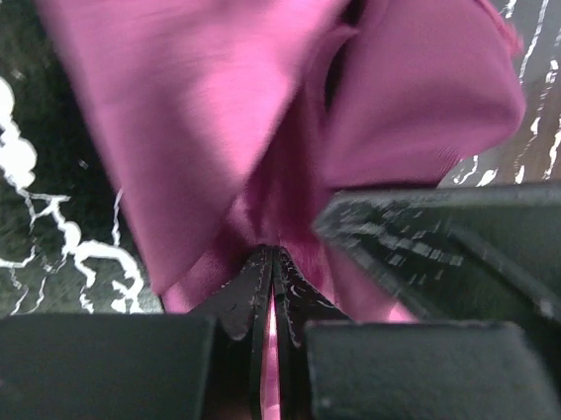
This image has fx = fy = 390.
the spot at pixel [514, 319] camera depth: 9 centimetres
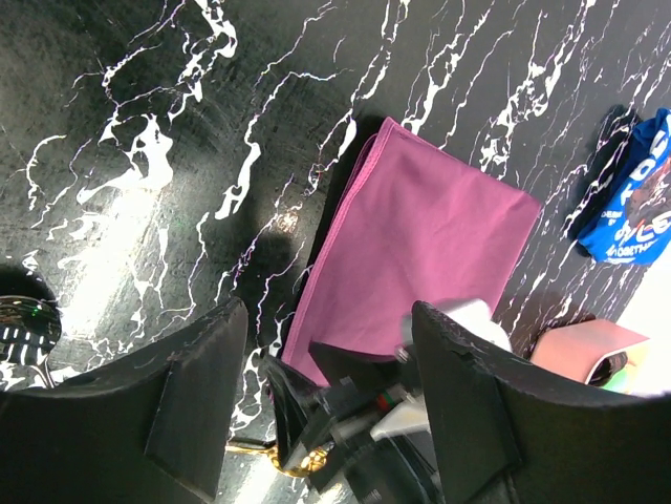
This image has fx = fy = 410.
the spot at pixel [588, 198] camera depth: 52 centimetres
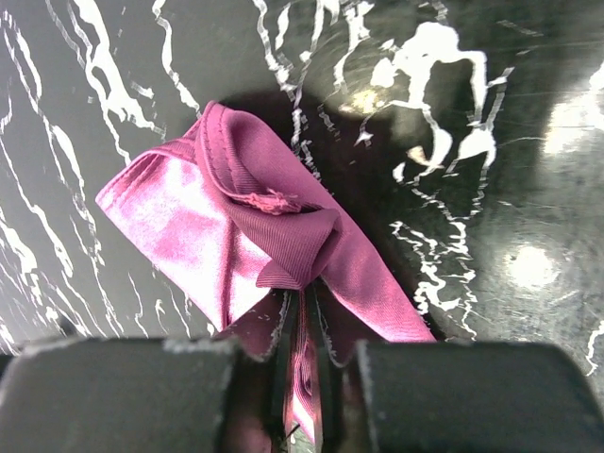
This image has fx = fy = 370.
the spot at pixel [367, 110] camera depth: 12 centimetres
